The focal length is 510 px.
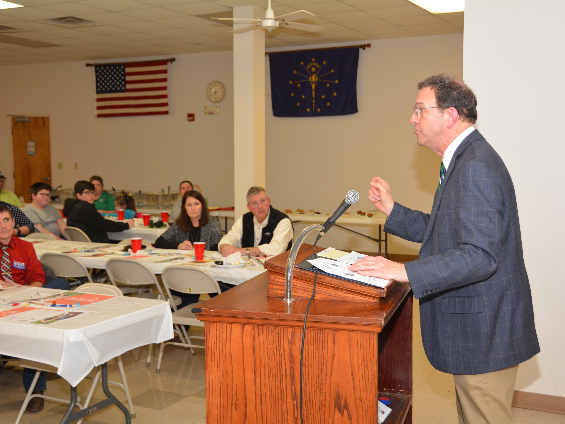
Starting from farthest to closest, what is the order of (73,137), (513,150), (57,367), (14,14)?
(73,137) > (14,14) > (513,150) > (57,367)

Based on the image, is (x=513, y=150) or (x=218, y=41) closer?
(x=513, y=150)

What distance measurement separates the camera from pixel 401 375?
2204 millimetres

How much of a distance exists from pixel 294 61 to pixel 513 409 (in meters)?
6.92

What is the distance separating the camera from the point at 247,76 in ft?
22.1

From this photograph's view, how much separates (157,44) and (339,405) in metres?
8.37

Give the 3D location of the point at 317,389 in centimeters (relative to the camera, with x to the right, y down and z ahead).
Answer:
(10, 51, 146)

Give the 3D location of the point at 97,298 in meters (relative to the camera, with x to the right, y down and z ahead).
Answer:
(-1.05, 0.49, 2.91)

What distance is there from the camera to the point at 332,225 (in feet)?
4.96

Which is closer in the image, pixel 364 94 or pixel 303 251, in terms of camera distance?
pixel 303 251

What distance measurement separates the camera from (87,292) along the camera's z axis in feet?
10.3

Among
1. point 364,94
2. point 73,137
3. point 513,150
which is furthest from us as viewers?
point 73,137

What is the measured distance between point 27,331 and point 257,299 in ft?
4.48

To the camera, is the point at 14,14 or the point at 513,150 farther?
the point at 14,14

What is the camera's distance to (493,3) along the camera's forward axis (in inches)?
121

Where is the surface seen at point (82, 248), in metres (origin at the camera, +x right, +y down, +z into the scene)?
(-1.89, 0.35, 4.84)

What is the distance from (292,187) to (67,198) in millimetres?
3856

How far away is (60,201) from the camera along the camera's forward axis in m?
10.1

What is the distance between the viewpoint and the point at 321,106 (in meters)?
8.73

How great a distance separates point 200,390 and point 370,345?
2.41 m

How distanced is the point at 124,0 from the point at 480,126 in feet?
15.5

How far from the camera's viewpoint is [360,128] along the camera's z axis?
28.1 ft

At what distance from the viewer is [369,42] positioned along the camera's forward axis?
833cm
